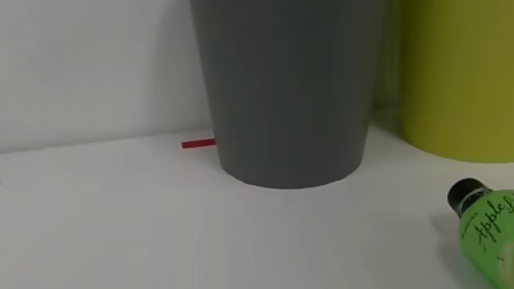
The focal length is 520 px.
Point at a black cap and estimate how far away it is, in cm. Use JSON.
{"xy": [461, 195], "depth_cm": 41.0}
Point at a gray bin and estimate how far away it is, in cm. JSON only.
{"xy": [290, 39], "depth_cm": 42.6}
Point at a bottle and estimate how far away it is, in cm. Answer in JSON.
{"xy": [498, 233], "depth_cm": 34.5}
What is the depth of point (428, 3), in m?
0.48
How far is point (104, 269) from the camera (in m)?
0.43
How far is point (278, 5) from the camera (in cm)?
41.0
